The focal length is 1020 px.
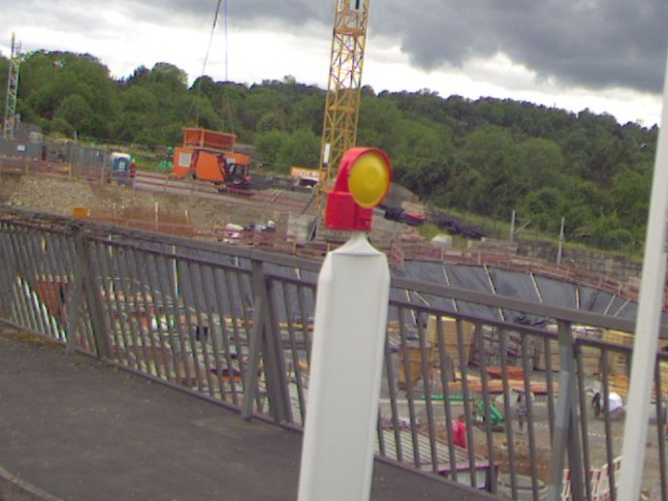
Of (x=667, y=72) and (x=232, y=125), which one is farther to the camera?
(x=232, y=125)

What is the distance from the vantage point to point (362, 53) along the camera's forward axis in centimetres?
6610

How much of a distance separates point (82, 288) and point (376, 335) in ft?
14.4

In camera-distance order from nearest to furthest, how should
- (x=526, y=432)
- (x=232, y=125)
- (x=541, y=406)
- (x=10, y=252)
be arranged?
(x=10, y=252)
(x=526, y=432)
(x=541, y=406)
(x=232, y=125)

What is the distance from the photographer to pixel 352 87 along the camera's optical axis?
2652 inches

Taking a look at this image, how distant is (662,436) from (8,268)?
110 ft

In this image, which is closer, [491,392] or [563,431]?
[563,431]

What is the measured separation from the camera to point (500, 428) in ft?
120

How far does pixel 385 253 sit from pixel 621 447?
1318 inches

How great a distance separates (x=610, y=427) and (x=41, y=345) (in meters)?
34.0

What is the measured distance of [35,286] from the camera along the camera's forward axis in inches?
344

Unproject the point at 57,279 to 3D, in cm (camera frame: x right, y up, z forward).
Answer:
(-217, -21, 829)

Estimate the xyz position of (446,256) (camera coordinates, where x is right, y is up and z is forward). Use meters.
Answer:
(7.78, -0.39, 69.46)

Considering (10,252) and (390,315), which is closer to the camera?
(390,315)

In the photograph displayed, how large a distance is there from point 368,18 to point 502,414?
36.1m

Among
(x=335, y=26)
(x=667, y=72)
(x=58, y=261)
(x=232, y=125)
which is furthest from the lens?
(x=335, y=26)

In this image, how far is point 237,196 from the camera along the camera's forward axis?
228 ft

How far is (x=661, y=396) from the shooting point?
45.6m

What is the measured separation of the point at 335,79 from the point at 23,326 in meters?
59.6

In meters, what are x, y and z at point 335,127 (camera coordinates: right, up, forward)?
(0.19, 7.66, 65.70)

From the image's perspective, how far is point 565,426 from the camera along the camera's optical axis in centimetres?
3832

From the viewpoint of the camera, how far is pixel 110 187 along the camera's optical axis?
214 feet

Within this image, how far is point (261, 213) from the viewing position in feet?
227
